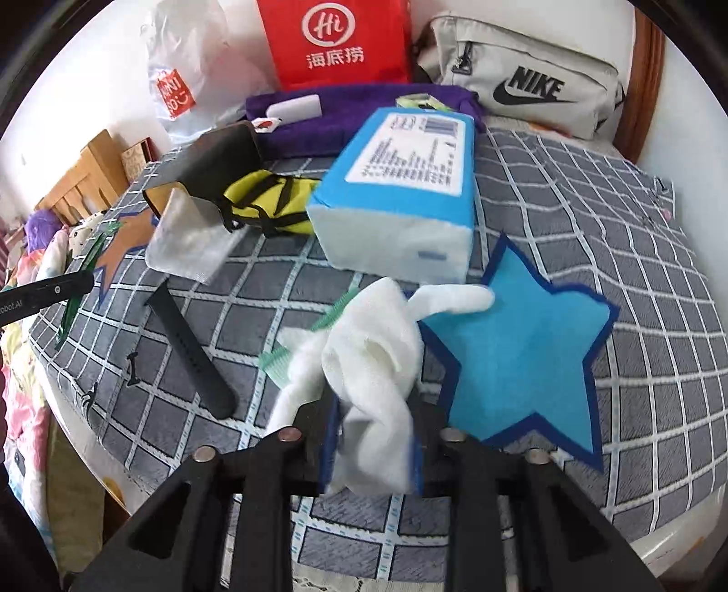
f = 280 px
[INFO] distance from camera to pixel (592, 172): 243 mm.
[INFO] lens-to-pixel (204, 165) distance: 199 mm.
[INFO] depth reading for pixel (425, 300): 143 mm.
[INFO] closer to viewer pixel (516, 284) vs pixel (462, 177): Pixel (462, 177).
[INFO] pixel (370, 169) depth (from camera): 148 mm.
